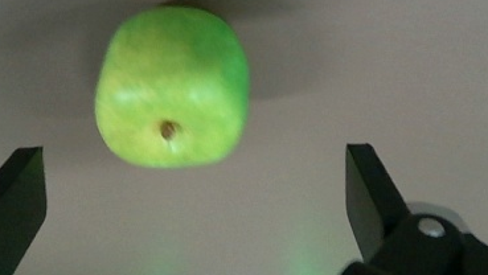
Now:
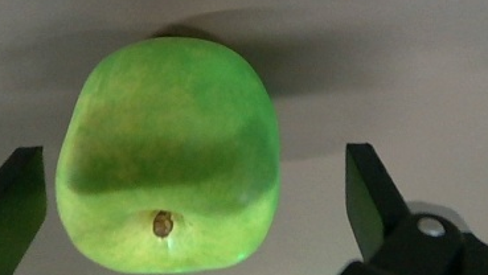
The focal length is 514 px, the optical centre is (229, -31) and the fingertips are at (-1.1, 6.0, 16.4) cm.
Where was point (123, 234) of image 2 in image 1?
[141, 136]
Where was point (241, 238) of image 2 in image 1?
[220, 141]
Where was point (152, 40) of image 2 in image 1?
[161, 8]
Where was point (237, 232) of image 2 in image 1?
[218, 136]
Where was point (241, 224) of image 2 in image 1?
[221, 131]
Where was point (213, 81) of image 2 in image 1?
[205, 37]
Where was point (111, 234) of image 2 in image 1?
[133, 136]
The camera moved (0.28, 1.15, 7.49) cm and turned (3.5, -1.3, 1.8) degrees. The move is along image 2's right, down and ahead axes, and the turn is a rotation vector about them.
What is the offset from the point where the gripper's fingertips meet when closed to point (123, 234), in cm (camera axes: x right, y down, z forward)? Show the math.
Same point in image 1: (141, 136)
Lens distortion: small
Without the rotation = (141, 136) rotated by (-3.5, 1.3, -1.8) degrees = (157, 173)
Parallax in y = 173 - 234 = -61 px
Pixels from centre = 173 - (-31) = 204 px
Depth = (focal length * move down - pixels from centre * move ahead) / parallax = (514 * 1.15 - 204 * 7.49) / (-61) = (591.1 - 1527.96) / (-61) = -936.86 / (-61) = 15.4 cm
Right of the camera: about -3.2 cm
Down from the camera: about 8.1 cm
From the fingertips = (right, down, depth) - fingertips = (-3.2, 8.1, 15.4) - (-1.1, 6.0, 16.4) = (-2.1, 2.1, -1.0) cm
Would closing now pinch that exact spot? no
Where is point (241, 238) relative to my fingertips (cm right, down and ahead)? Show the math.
Same point in image 1: (220, 141)
Lens distortion: small
Without the rotation = (220, 141) rotated by (-3.5, 1.3, -1.8) degrees = (238, 177)
Parallax in y = 177 - 238 = -61 px
Pixels from centre = 177 - (-31) = 208 px
Depth = (focal length * move down - pixels from centre * move ahead) / parallax = (514 * 1.15 - 208 * 7.49) / (-61) = (591.1 - 1557.92) / (-61) = -966.82 / (-61) = 15.8 cm
Right of the camera = (x - centre x) * depth / focal length = (241 - 229) * 15.8 / 514 = 0.4 cm
Down from the camera = (y - centre y) * depth / focal length = (238 - (-31)) * 15.8 / 514 = 8.3 cm
From the fingertips = (right, down, depth) - fingertips = (0.4, 8.3, 15.8) - (-1.1, 6.0, 16.4) = (1.5, 2.3, -0.6) cm
Would closing now pinch that exact spot? no
